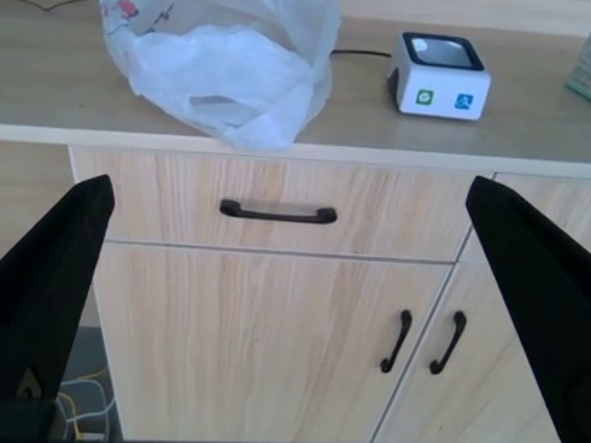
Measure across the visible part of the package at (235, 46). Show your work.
True span ≈ 23.2 cm
Opposite edges: (108, 46), (333, 46)
Span in pixels = 333 − 108 = 225 px
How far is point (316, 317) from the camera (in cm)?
64.4
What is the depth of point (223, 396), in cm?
76.5
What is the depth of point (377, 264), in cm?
58.4
